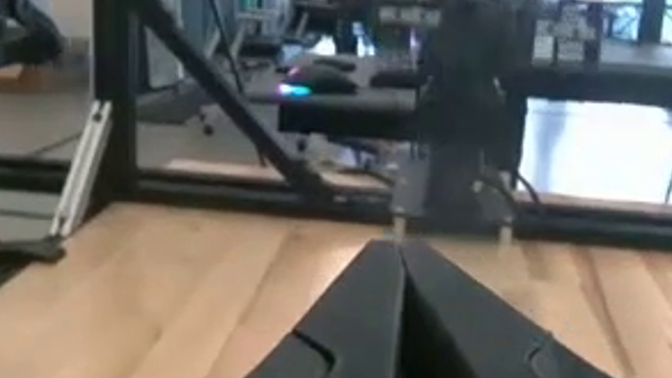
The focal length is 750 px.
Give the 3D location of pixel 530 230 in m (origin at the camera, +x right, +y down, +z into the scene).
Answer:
(0.200, 0.041, 0.765)

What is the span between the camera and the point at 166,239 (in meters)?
0.713

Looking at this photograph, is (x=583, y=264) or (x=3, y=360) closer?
(x=3, y=360)

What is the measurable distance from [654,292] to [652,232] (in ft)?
0.401

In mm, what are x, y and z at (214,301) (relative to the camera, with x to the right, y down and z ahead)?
(-95, 87, 588)

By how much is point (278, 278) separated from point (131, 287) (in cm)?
12.0

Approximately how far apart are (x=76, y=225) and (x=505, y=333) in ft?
2.291

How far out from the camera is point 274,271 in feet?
2.128

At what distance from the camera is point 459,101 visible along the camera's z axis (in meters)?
0.719

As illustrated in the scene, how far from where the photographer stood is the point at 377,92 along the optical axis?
46.93 inches

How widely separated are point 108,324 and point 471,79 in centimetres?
39.2

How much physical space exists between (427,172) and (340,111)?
0.369 meters

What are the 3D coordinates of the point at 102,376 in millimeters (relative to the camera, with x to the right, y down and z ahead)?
(-147, 118, 477)

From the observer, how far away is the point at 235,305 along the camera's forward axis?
0.582m

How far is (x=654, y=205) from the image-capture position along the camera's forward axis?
2.772 ft

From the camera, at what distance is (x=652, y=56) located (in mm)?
1228

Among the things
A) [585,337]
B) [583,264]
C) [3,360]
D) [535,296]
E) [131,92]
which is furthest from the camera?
[131,92]

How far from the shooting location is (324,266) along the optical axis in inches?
26.21

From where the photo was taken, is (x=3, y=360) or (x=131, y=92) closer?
(x=3, y=360)

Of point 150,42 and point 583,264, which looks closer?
point 583,264

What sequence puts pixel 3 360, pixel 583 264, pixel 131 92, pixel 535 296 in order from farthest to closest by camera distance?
1. pixel 131 92
2. pixel 583 264
3. pixel 535 296
4. pixel 3 360

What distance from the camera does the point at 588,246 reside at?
2.478 ft

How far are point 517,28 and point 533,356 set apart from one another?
521 millimetres
